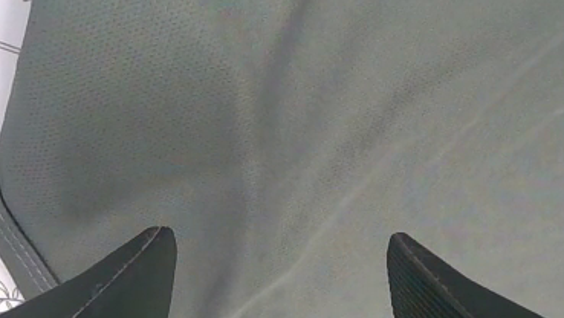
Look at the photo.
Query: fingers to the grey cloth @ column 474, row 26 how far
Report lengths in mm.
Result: I estimate 122 mm.
